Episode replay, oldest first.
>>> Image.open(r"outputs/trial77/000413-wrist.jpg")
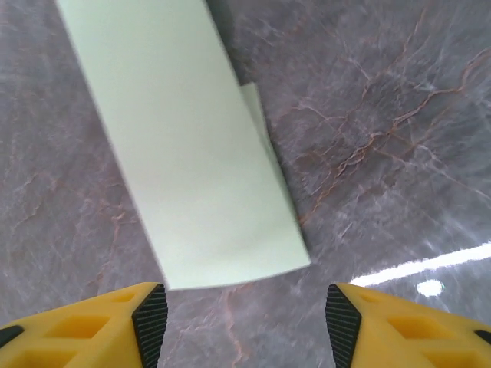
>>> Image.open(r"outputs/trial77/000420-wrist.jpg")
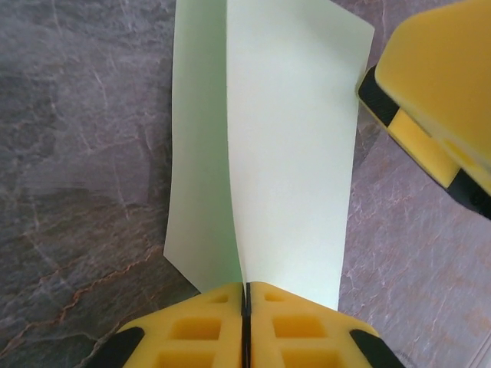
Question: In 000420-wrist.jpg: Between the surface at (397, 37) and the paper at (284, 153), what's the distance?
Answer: ~2.1 inches

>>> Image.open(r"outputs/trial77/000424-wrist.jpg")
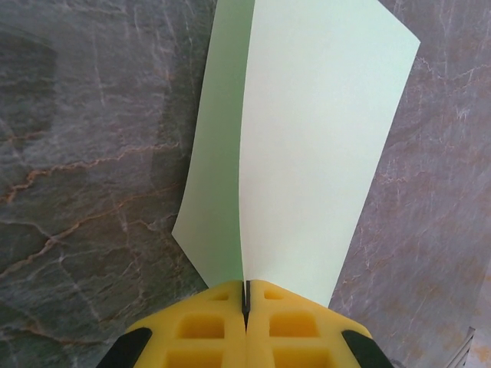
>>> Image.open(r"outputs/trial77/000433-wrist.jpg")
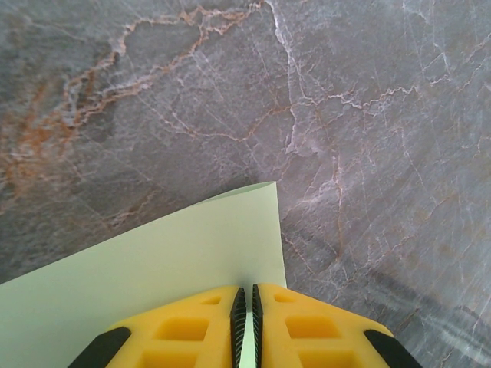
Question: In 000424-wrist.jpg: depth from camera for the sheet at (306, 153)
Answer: It's about 4.8 inches away.

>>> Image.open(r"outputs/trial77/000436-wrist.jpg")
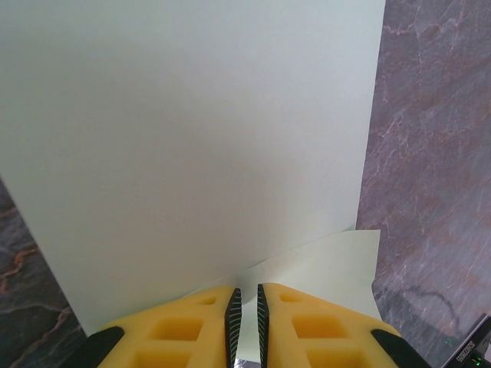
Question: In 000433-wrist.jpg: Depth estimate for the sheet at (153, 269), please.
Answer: Somewhere near 2.9 inches.

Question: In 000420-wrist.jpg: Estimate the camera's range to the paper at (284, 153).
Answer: The paper at (284, 153) sits about 4.4 inches away.

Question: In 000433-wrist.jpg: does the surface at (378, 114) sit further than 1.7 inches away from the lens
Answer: yes

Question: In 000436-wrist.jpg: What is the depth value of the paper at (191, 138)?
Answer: About 2.7 inches.

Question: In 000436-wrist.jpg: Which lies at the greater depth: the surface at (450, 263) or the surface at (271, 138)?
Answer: I'd go with the surface at (450, 263).

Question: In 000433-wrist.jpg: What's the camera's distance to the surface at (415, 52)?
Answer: It's roughly 4.3 inches from the lens.

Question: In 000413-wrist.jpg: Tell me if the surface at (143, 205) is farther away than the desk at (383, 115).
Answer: yes

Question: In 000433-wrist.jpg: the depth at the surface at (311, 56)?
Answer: Depth: 3.3 inches.

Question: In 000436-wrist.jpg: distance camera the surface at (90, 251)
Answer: Looks like 2.5 inches.

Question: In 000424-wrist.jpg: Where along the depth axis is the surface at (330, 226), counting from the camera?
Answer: The depth is 5.8 inches.

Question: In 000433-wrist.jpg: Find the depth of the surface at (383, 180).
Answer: About 4.7 inches from the camera.

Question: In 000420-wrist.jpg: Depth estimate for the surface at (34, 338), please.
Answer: Maybe 2.8 inches.

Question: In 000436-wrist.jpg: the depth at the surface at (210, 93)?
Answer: I'd say 2.6 inches.

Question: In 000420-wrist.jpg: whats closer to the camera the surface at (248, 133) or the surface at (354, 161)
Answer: The surface at (248, 133), it seems.

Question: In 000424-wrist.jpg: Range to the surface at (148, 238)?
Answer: Close to 3.4 inches.

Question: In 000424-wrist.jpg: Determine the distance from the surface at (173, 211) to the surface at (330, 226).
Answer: roughly 3.4 inches

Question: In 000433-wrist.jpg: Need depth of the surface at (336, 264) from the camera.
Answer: 4.5 inches or so.

